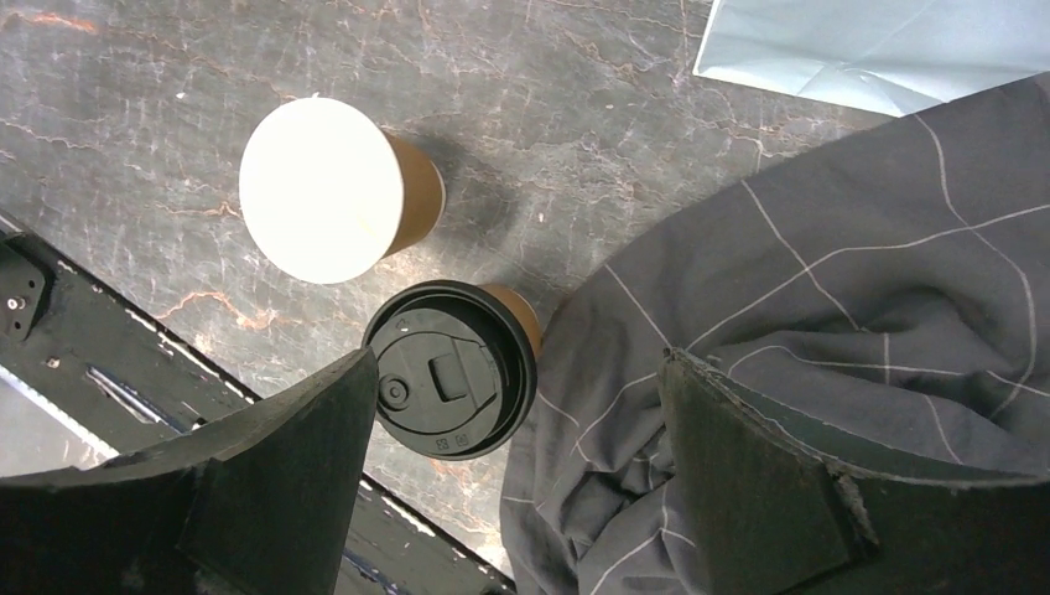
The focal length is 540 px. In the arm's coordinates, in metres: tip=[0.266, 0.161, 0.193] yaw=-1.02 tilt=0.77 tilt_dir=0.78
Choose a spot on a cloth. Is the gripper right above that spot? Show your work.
Cloth: at (847, 279)
Where the gripper would land: (584, 286)
Error right in the picture ~ 0.143 m
Error up in the picture ~ 0.007 m
Picture right, in the arm's axes = (cos(yaw), sin(yaw)) = (cos(-1.02), sin(-1.02)) = (0.523, -0.852)
Picture up, in the arm's axes = (-sin(yaw), cos(yaw)) = (0.852, 0.523)
Move = error right * picture right + error up * picture up = 0.143 * (0.523, -0.852) + 0.007 * (0.852, 0.523) = (0.081, -0.118) m
New position = tip + move = (0.266, 0.161) + (0.081, -0.118) = (0.347, 0.043) m
Distance to move = sqrt(0.081**2 + (-0.118)**2) = 0.143 m
Lined up (within 0.02 m)? 0.143 >= 0.02, so no
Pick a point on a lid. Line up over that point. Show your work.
Lid: at (446, 337)
Where the gripper would land: (584, 286)
Error right in the picture ~ -0.053 m
Error up in the picture ~ -0.013 m
Picture right, in the arm's axes = (cos(yaw), sin(yaw)) = (cos(-1.02), sin(-1.02)) = (0.523, -0.852)
Picture up, in the arm's axes = (-sin(yaw), cos(yaw)) = (0.852, 0.523)
Move = error right * picture right + error up * picture up = -0.053 * (0.523, -0.852) + (-0.013) * (0.852, 0.523) = (-0.039, 0.038) m
New position = tip + move = (0.266, 0.161) + (-0.039, 0.038) = (0.227, 0.199) m
Distance to move = sqrt((-0.039)**2 + 0.038**2) = 0.054 m
Lined up before moving (within 0.02 m)? 0.054 >= 0.02, so no
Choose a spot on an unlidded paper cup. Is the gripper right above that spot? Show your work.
Unlidded paper cup: at (341, 185)
Where the gripper would land: (584, 286)
Error right in the picture ~ -0.106 m
Error up in the picture ~ 0.056 m
Picture right, in the arm's axes = (cos(yaw), sin(yaw)) = (cos(-1.02), sin(-1.02)) = (0.523, -0.852)
Picture up, in the arm's axes = (-sin(yaw), cos(yaw)) = (0.852, 0.523)
Move = error right * picture right + error up * picture up = -0.106 * (0.523, -0.852) + 0.056 * (0.852, 0.523) = (-0.008, 0.120) m
New position = tip + move = (0.266, 0.161) + (-0.008, 0.120) = (0.258, 0.281) m
Distance to move = sqrt((-0.008)**2 + 0.120**2) = 0.120 m
Lined up (within 0.02 m)? 0.120 >= 0.02, so no
